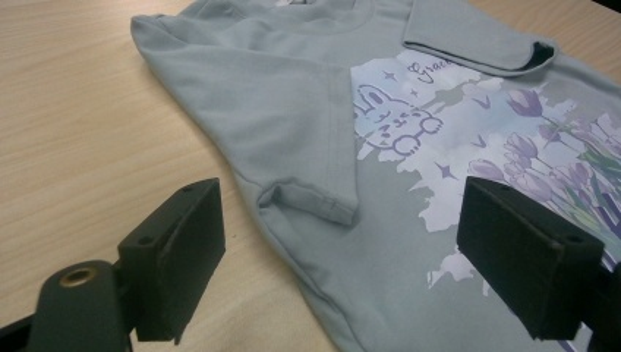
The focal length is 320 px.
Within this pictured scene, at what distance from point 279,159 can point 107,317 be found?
5.43 inches

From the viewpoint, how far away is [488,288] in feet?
0.53

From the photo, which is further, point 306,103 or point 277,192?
point 306,103

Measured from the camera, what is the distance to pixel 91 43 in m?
0.24

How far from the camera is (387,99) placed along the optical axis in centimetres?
24.5

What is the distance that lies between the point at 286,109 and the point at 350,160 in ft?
0.19

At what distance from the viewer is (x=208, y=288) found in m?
0.15

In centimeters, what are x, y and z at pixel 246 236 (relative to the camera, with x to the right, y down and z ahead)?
(-3.3, 3.1, 16.4)

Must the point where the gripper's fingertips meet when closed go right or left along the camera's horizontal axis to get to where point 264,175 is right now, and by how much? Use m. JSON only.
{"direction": "left", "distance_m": 0.034}

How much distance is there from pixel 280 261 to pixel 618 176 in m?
0.25

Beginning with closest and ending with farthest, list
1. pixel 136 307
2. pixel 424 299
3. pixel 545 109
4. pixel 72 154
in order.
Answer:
pixel 136 307 → pixel 424 299 → pixel 72 154 → pixel 545 109

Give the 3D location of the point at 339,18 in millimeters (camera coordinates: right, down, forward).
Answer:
(28, -158, 316)

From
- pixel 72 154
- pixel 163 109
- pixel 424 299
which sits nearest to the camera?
pixel 424 299

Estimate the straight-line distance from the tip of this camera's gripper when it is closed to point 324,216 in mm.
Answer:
57

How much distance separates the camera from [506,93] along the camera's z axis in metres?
0.27

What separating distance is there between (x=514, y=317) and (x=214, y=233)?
0.15m

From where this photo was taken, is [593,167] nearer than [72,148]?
No

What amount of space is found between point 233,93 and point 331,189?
10.2 cm

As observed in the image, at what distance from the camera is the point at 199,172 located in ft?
0.61

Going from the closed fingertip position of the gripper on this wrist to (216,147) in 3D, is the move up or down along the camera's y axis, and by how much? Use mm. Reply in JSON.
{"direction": "up", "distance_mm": 25}

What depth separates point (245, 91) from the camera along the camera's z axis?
0.22 meters

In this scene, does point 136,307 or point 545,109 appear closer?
point 136,307

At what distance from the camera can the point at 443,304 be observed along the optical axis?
15.3 centimetres

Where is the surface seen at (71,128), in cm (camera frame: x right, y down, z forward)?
(-14.6, -2.9, 19.2)

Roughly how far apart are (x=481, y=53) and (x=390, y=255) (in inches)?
9.74

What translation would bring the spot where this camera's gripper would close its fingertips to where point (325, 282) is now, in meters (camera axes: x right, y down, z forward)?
(-0.003, 0.040, 0.029)

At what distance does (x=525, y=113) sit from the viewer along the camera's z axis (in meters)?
0.26
